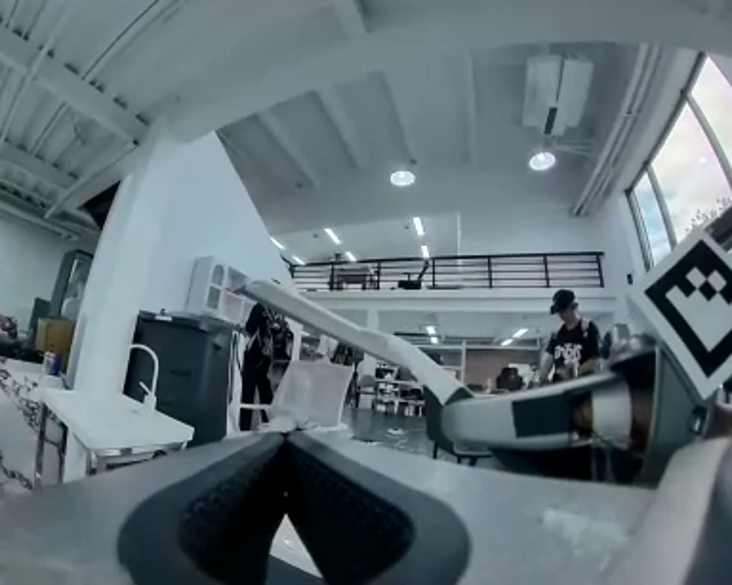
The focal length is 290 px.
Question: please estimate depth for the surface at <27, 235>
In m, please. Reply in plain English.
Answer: The depth of the surface at <27, 235> is 2.27 meters.

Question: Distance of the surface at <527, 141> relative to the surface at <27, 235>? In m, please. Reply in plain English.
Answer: distance from the surface at <27, 235> to the surface at <527, 141> is roughly 9.64 meters

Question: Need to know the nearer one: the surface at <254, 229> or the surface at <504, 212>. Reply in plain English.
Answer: The nearer to the camera, of the surface at <254, 229> and the surface at <504, 212>, is the surface at <254, 229>.

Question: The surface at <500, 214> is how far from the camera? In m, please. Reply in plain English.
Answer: The range from the camera to the surface at <500, 214> is 6.93 meters.

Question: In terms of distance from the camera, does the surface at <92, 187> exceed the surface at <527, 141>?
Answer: No

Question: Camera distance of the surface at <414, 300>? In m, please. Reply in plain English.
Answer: The estimated depth of the surface at <414, 300> from the camera is 6.45 meters.

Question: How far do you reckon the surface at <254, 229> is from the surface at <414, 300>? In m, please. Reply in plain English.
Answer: The vector from the surface at <254, 229> to the surface at <414, 300> has a length of 3.81 meters.

